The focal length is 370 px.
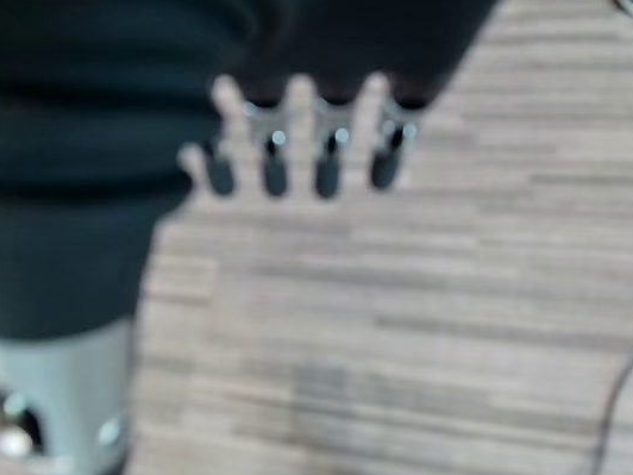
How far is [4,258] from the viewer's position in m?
0.063

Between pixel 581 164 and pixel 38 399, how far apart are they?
762mm

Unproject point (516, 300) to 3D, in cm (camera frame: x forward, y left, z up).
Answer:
(58.0, -30.7, -9.7)

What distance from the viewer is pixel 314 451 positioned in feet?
1.823

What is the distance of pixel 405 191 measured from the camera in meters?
0.669

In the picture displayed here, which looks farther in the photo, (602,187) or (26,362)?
(602,187)

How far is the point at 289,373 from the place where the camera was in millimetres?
599

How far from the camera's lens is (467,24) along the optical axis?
0.273ft

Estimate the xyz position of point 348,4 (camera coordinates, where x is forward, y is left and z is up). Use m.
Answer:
(0.075, -0.006, 0.045)

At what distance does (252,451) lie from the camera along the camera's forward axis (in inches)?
22.37

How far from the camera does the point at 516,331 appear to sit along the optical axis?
566 mm

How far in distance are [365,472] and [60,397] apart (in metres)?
0.570

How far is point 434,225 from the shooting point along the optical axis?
0.639 meters

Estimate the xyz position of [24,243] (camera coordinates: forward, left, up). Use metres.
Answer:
(0.063, 0.049, -0.001)

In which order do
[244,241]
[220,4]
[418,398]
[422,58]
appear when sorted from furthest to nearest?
[244,241]
[418,398]
[422,58]
[220,4]

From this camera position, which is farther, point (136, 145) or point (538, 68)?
point (538, 68)

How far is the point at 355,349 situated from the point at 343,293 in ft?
0.303

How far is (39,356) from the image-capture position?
0.072 m

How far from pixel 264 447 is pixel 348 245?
1.142 ft

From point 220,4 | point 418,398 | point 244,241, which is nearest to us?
point 220,4

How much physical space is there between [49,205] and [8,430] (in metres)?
0.051

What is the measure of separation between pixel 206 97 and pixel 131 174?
1.9 centimetres

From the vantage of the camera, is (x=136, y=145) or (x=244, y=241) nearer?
(x=136, y=145)
